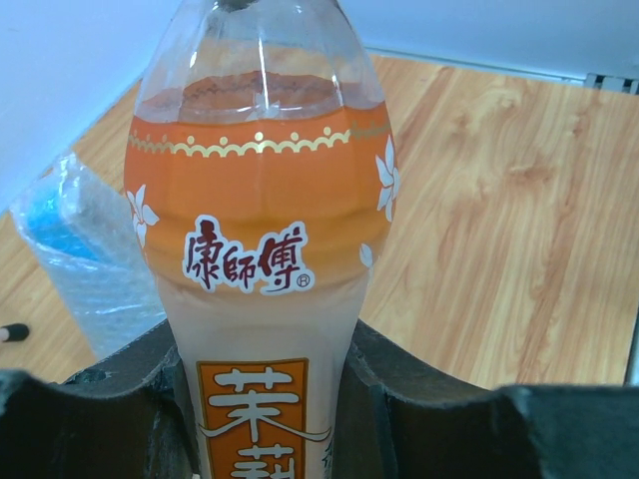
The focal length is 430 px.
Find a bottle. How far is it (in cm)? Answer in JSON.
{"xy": [261, 169], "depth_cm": 6.7}
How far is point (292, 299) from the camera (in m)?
0.073
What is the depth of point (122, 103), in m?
0.684
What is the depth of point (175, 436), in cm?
7.8
